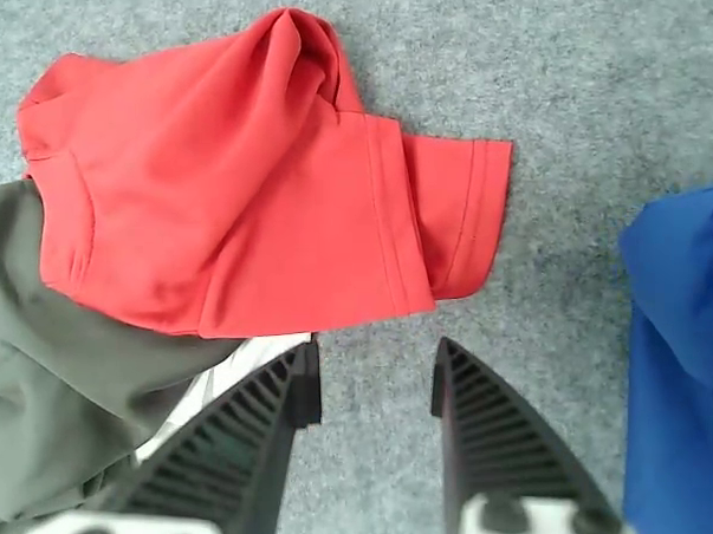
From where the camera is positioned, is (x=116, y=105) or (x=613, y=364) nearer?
(x=613, y=364)

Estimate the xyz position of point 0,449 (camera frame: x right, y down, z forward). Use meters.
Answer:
(-0.152, 0.078, 0.226)

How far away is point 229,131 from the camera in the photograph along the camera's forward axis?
0.754 ft

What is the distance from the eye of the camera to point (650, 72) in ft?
0.836

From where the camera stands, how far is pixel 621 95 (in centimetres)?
25.6

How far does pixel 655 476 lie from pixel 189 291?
20.0 cm

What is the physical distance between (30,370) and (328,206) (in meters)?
0.144

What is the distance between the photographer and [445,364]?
0.394 ft

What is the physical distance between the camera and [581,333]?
0.239m

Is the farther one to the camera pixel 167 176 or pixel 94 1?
pixel 94 1

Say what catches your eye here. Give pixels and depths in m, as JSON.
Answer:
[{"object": "red shirt", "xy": [247, 207], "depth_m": 0.234}, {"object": "dark grey shirt", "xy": [33, 359], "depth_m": 0.219}]

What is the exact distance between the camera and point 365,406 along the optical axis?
0.845 feet

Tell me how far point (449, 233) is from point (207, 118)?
0.122m

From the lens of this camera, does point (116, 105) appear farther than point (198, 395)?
Yes

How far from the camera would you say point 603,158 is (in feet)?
0.828

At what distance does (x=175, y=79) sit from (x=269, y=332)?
131 millimetres

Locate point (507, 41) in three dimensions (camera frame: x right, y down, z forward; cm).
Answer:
(7.8, -11.7, 27.8)

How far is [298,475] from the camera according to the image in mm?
260
